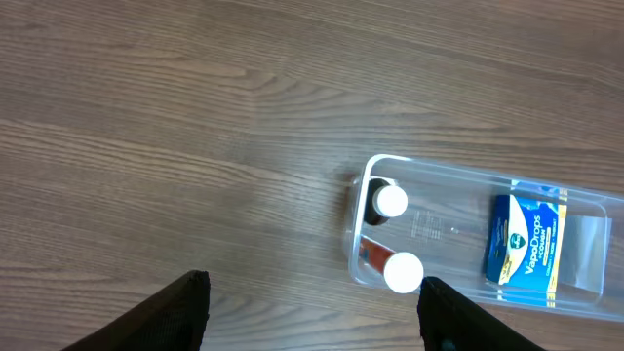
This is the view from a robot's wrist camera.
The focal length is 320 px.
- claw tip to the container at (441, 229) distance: 0.369 m
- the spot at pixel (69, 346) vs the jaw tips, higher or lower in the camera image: Lower
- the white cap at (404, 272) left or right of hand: Right
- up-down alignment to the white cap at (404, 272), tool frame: 0.118 m down
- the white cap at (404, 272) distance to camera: 0.267 m
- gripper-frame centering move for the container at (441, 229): 0.170 m right, 0.176 m down
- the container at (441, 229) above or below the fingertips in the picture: Above
